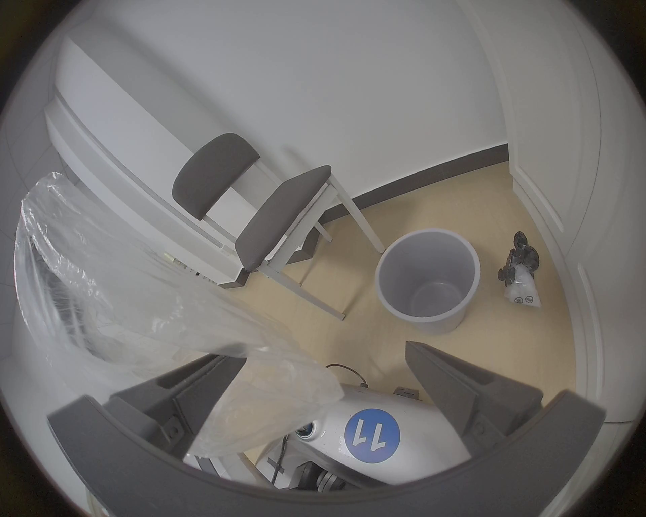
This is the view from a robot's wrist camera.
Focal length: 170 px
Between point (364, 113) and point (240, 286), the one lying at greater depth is point (240, 286).
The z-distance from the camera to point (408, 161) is 0.707 m.
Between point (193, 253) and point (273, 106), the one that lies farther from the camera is point (193, 253).
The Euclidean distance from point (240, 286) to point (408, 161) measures 1.623 m.
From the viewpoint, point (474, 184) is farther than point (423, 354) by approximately 0.518 m.
